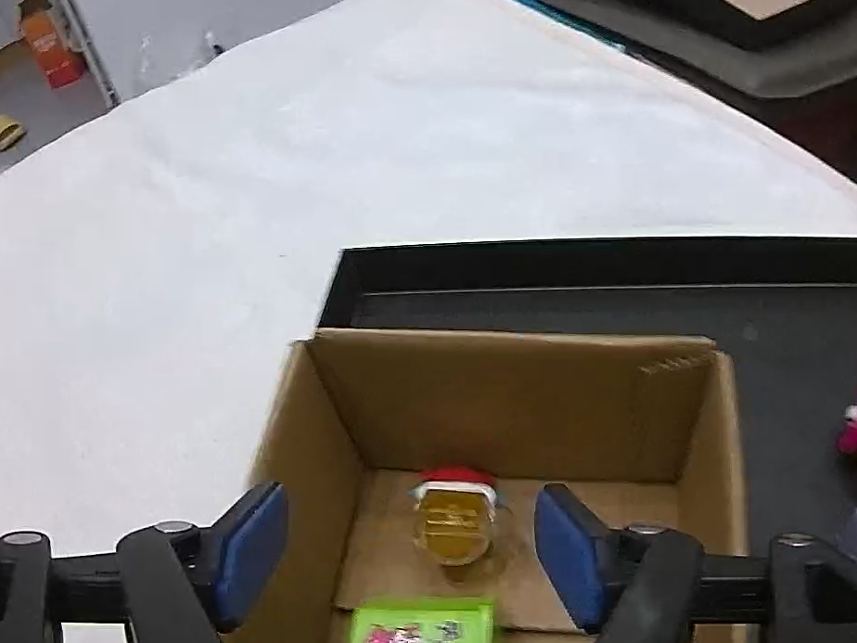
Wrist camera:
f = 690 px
The way the cardboard box @ (509, 414) must go, vertically in the frame, to land at the yellow toy @ (459, 524) is down.
The way the black tray @ (853, 349) must go, vertically in the frame, to land at the yellow toy @ (459, 524) is down.
Since the cardboard box @ (509, 414) won't move, the black tray @ (853, 349) must go to the left in the image to meet it.
In the photo, the black tray @ (853, 349) appears, relative to the yellow toy @ (459, 524), more to the right.
